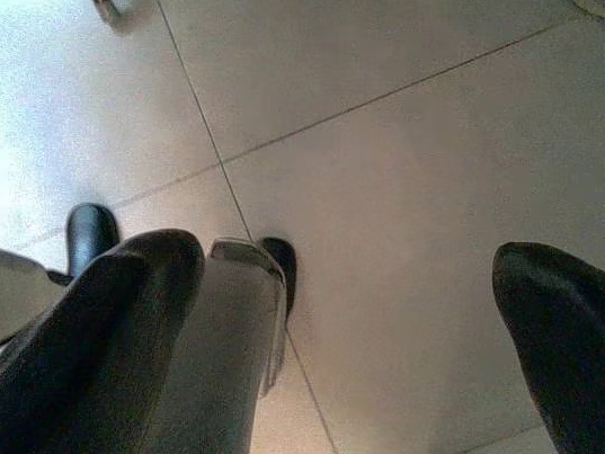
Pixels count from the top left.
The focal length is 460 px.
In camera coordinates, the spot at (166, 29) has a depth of 0.609 meters.
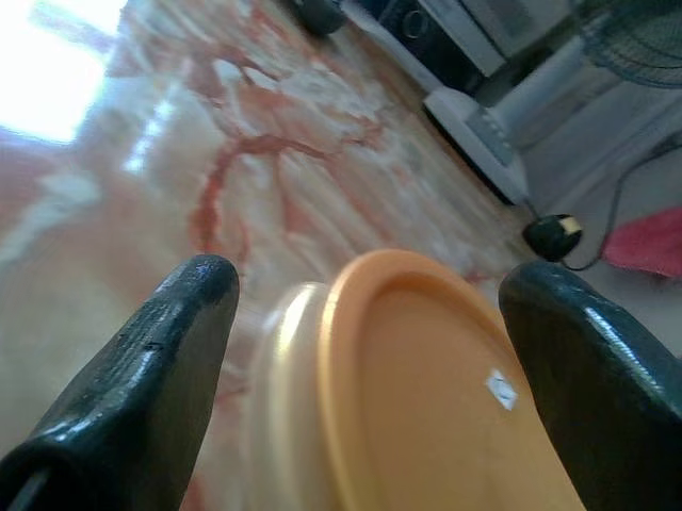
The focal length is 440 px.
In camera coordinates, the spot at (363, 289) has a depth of 0.122 meters.
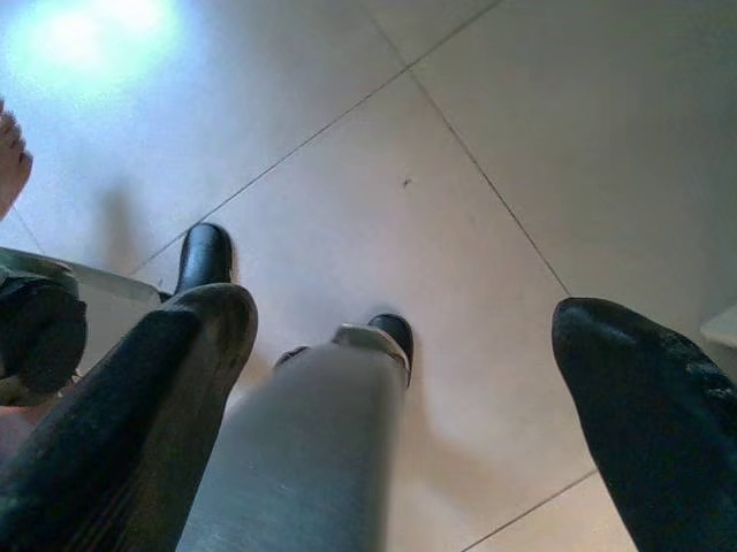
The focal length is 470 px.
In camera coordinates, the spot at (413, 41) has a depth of 0.595 meters.
